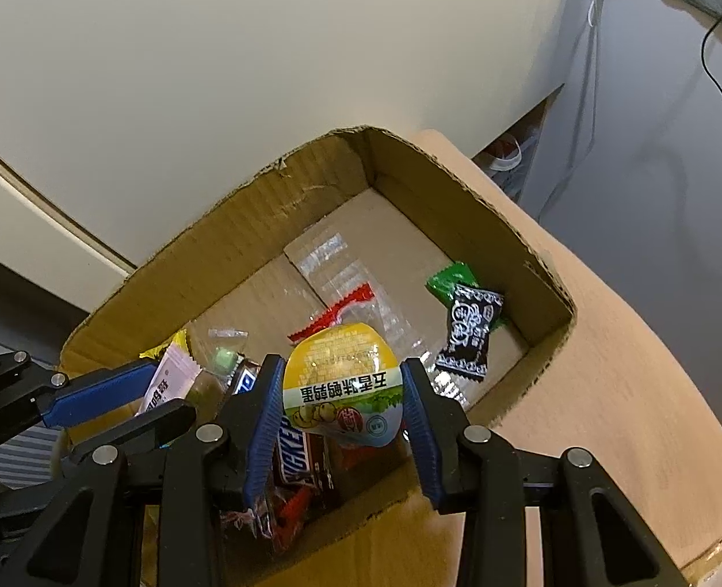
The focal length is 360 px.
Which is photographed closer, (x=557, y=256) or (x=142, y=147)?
(x=142, y=147)

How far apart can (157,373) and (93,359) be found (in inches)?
4.25

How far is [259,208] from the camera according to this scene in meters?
0.20

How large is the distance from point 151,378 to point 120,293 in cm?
7.6

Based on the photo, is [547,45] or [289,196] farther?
[547,45]

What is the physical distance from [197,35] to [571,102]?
1.933ft

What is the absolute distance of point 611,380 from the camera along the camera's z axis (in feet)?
0.56

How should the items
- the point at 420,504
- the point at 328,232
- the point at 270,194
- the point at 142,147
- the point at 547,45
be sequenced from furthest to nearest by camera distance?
the point at 547,45
the point at 328,232
the point at 270,194
the point at 420,504
the point at 142,147

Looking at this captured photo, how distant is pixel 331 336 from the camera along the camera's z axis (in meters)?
0.12

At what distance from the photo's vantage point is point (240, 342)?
215 millimetres

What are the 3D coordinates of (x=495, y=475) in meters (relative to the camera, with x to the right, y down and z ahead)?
(0.029, 0.038, 0.064)

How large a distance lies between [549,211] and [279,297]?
0.71 m

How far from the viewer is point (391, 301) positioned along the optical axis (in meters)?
0.21

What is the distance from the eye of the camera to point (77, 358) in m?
0.17

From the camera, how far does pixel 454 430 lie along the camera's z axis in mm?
82

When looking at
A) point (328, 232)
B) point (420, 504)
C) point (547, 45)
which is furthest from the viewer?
point (547, 45)

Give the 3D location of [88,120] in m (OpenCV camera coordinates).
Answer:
(-0.124, -0.078, 0.112)

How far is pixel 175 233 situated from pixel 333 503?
0.18 meters

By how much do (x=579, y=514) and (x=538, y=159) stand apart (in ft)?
2.41

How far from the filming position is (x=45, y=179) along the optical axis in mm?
112

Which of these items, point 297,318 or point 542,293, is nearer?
point 542,293

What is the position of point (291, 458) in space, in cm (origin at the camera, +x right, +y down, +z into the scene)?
(-3.3, 8.2, 16.0)

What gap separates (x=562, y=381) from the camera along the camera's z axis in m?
0.18
